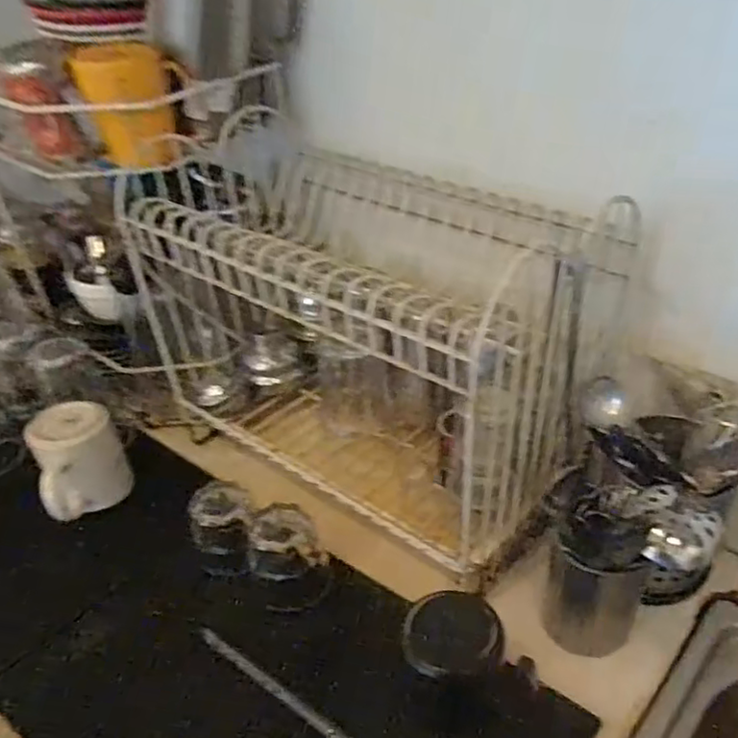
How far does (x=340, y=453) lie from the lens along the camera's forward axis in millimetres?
718

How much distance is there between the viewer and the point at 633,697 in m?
0.493

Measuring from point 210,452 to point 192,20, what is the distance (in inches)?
17.36

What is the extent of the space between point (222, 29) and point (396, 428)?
1.372 ft

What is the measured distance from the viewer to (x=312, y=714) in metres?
0.508

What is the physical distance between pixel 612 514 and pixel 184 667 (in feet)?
1.238

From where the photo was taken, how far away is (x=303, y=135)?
782 millimetres

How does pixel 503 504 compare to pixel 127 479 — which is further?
pixel 127 479

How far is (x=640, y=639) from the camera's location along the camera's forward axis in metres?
0.542

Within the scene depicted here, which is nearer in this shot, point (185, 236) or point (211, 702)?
point (211, 702)

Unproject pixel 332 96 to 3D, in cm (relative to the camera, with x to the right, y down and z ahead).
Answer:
(-3.2, -27.3, 75.9)

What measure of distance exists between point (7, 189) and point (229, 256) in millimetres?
414

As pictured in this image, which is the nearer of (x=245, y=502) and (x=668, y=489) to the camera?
(x=668, y=489)

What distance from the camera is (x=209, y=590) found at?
590mm

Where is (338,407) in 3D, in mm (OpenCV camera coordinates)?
(-28, 49, 697)

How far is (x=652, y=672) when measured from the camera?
1.676 feet

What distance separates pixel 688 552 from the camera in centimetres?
43.9

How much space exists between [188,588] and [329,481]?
6.79 inches

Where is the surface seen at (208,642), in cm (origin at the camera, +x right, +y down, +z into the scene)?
(-13.9, 24.2, 55.6)

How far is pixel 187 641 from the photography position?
55.8cm

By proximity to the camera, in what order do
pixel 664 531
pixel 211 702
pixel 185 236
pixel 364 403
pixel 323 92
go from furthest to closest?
pixel 323 92 → pixel 364 403 → pixel 185 236 → pixel 211 702 → pixel 664 531

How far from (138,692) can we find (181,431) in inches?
14.20

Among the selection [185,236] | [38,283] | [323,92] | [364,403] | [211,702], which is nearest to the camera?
[211,702]
